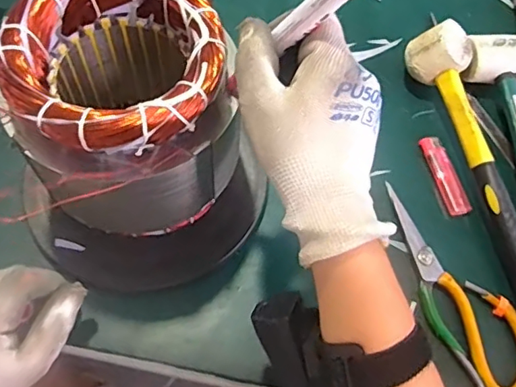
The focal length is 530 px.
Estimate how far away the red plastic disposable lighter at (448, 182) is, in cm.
48.5
